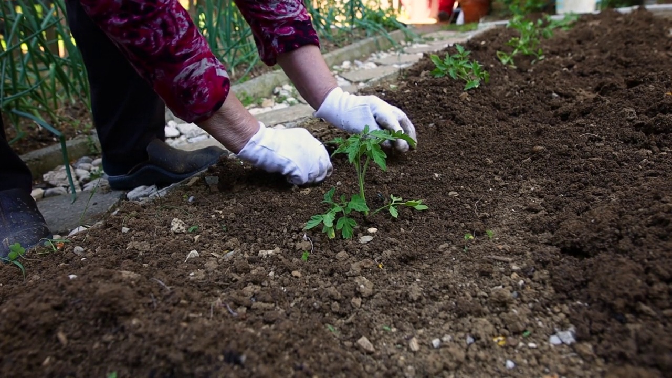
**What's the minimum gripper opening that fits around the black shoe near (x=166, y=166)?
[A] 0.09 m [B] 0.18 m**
A

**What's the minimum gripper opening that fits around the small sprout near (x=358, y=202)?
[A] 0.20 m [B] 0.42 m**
A

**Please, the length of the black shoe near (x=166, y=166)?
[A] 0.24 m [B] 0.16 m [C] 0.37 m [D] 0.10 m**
A

